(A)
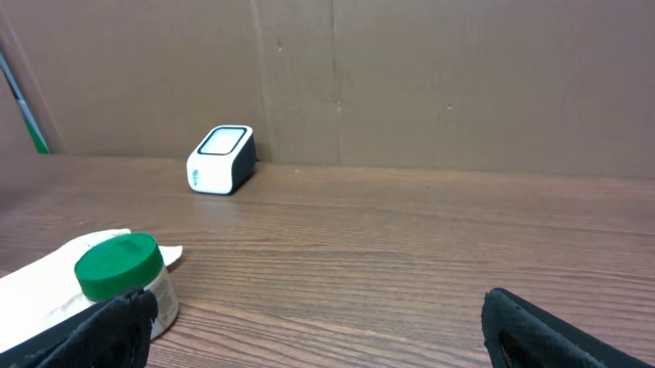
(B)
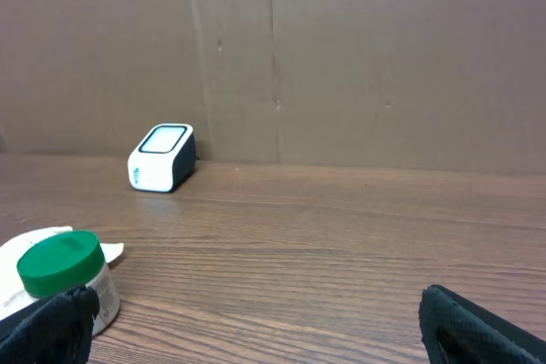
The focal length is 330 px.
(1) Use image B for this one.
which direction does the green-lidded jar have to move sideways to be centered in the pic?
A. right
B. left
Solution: A.
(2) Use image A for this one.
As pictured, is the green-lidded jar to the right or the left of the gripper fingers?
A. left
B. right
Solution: A.
